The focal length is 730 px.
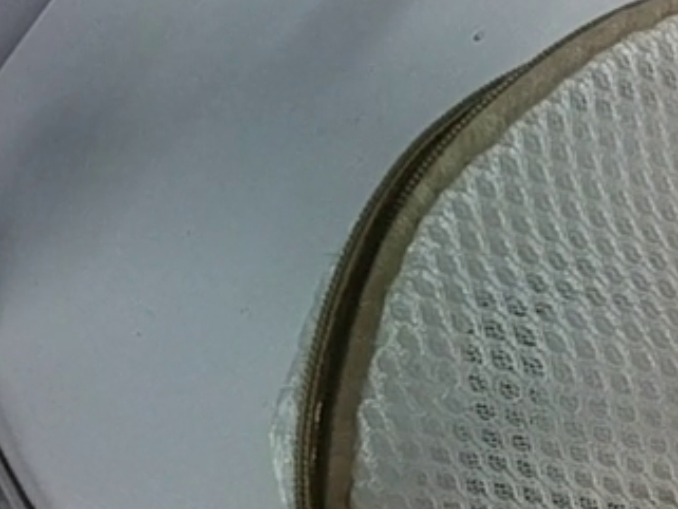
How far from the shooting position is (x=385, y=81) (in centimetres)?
33.2

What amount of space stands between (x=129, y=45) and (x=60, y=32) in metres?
0.091

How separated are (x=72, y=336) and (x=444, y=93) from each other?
235mm

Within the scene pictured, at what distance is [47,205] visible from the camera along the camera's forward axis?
427 millimetres

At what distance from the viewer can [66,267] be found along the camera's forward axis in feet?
1.313

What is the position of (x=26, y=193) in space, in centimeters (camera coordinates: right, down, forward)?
(-20.4, -3.8, 44.2)

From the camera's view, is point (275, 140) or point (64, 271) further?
point (64, 271)

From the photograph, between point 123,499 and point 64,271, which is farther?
point 64,271

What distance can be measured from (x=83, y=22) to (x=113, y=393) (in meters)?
0.271

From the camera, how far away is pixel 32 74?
48.8cm

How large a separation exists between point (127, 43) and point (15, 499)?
0.931ft

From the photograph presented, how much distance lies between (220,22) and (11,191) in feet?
0.602

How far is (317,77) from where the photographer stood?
13.89 inches

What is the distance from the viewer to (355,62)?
1.131ft

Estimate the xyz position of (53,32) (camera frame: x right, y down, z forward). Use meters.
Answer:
(-0.213, -0.161, 0.492)

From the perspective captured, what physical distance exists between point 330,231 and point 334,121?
0.181 ft

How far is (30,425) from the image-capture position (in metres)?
0.378

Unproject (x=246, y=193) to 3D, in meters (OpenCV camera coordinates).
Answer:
(-0.045, -0.030, 0.352)

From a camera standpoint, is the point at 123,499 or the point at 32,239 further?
the point at 32,239

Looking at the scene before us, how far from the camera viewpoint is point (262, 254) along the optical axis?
0.335m

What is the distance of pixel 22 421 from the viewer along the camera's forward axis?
0.383 m
